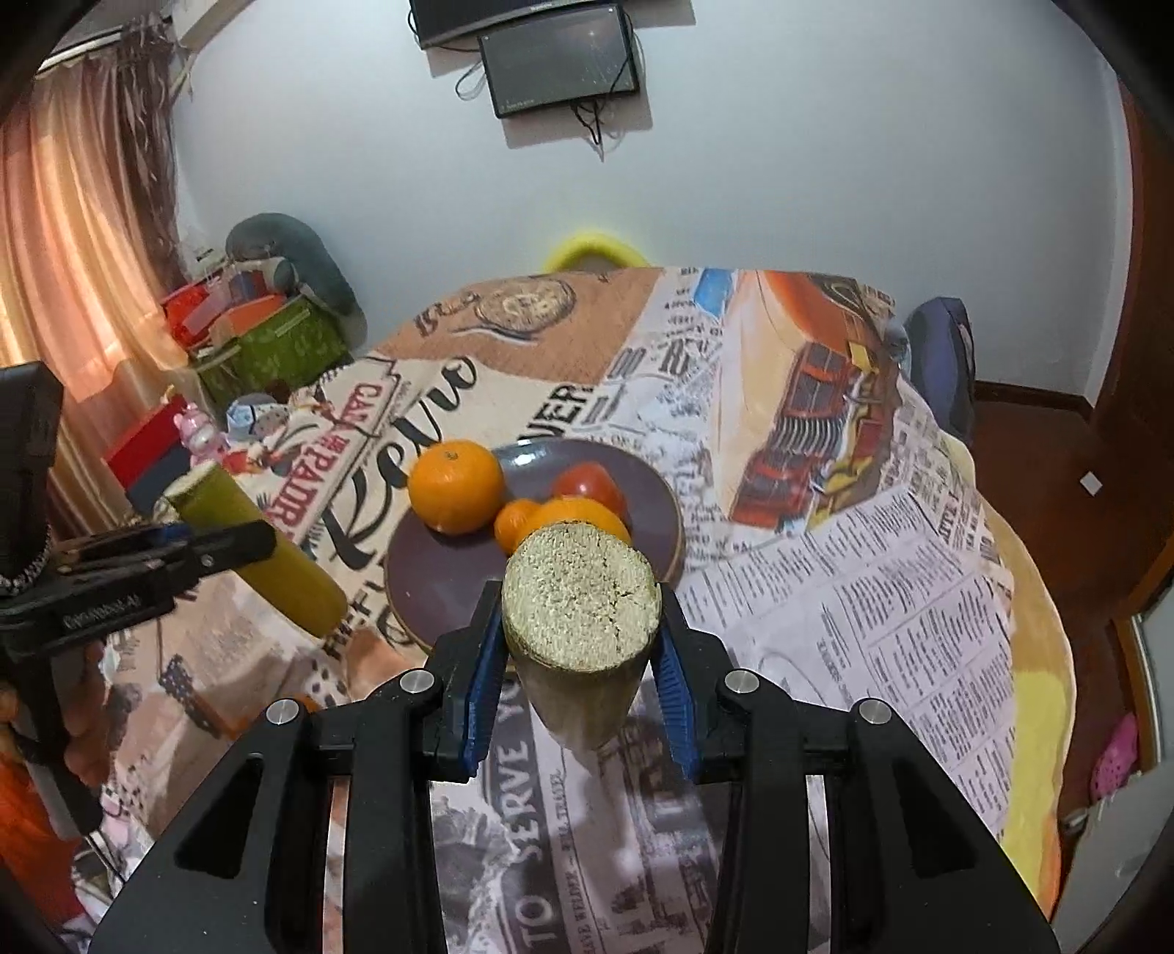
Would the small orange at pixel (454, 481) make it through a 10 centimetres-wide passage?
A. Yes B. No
A
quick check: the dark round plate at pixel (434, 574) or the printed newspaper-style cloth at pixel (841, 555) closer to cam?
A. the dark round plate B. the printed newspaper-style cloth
B
